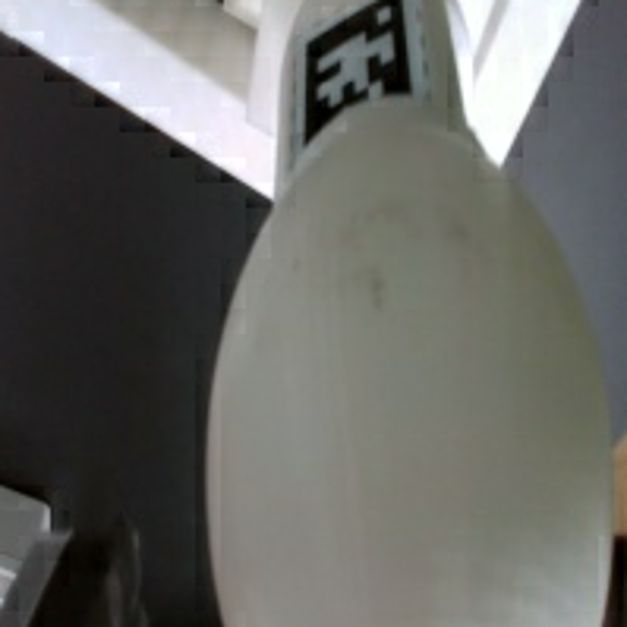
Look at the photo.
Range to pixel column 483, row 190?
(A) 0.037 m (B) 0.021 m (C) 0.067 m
(C)
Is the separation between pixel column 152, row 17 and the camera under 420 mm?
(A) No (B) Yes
(B)
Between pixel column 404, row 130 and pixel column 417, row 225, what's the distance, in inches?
0.4 in.
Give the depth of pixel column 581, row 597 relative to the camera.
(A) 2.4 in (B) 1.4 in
(A)
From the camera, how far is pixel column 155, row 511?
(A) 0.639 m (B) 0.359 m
(B)
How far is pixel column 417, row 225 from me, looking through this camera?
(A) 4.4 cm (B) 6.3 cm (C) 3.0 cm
(B)
